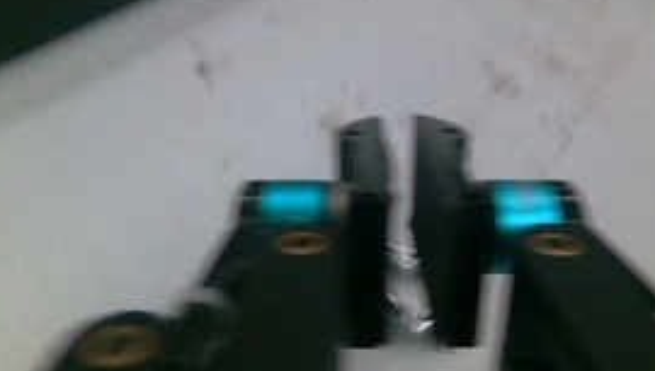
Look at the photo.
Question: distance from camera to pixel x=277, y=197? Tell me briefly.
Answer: 8.7 cm from the camera.

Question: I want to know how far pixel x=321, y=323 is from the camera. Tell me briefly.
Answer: Close to 6.0 cm.

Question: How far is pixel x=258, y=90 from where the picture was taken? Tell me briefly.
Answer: Depth: 19.1 cm.

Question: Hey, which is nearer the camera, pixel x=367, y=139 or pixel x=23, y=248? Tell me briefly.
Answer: The nearer one is pixel x=367, y=139.

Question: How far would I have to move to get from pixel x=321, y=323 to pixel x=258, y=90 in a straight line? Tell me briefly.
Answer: I get 14.2 cm.

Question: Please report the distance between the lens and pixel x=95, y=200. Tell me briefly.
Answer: 15.9 cm or so.

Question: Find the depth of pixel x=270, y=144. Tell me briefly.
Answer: Its depth is about 17.8 cm.

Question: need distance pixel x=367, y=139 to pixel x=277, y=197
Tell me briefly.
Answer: It's about 2.2 cm.

